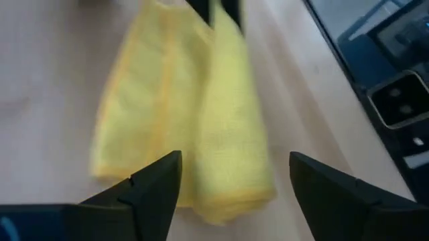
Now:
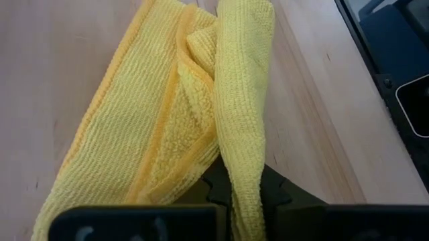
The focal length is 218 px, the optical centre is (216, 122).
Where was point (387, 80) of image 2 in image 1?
[362, 87]
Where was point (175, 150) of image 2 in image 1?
moved
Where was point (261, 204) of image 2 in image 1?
on the gripper
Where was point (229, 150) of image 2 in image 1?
moved
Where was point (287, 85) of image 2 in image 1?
[290, 90]
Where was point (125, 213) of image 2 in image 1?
on the gripper
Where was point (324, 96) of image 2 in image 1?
[317, 99]
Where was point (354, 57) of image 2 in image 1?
[337, 72]
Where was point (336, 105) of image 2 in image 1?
[327, 105]
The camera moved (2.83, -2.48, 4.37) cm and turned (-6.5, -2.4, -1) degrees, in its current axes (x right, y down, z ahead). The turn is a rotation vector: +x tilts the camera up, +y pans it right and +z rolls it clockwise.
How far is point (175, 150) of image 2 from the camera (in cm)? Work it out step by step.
Same point in image 1: it moved, so can't triangulate
Estimated depth ≈ 10.1 cm
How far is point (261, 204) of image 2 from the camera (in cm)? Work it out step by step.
Same point in image 1: it moves with the camera, so can't triangulate
Estimated depth ≈ 6.8 cm
